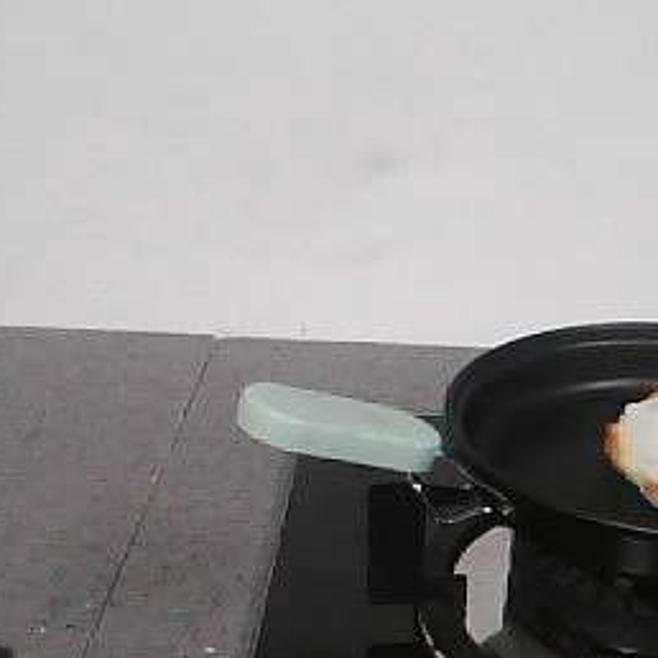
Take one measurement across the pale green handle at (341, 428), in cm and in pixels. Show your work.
Physical size ≈ 6.4 cm
Edge pixels: (238, 408), (440, 449)
Size in the image = √((440 − 238)² + (449 − 408)²) = 206 px
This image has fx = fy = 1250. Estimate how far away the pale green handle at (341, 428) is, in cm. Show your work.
Distance = focal length × physical size ÷ size in the image = 1250 × 6.4 ÷ 206 = 38.8 cm
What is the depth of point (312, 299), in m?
0.704
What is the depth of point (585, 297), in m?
0.707
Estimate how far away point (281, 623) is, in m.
0.465
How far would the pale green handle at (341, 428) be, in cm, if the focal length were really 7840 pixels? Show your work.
Distance = focal length × physical size ÷ size in the image = 7840 × 6.4 ÷ 206 = 243.6 cm
